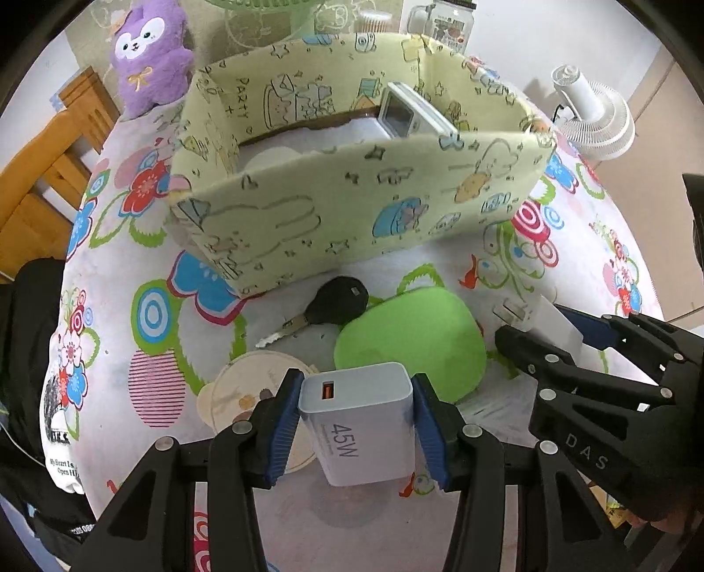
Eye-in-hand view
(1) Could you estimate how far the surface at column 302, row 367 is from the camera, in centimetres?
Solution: The depth is 15 centimetres.
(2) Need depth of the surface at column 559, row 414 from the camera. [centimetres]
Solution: Somewhere near 7 centimetres.
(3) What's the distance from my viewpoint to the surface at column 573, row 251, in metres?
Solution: Depth: 0.20 metres.
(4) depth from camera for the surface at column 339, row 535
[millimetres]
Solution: The surface at column 339, row 535 sits about 128 millimetres away.
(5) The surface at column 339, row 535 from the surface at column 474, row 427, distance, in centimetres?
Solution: My estimate is 13 centimetres.
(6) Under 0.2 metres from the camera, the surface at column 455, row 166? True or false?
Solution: true
